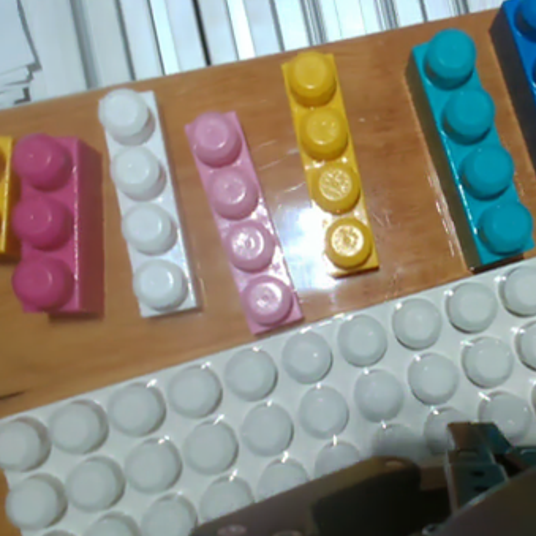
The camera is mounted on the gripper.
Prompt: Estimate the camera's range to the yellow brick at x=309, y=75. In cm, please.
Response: 39.5 centimeters

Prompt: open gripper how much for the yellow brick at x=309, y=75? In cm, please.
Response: 3.0 centimeters

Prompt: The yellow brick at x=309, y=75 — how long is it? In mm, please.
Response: 125 millimeters

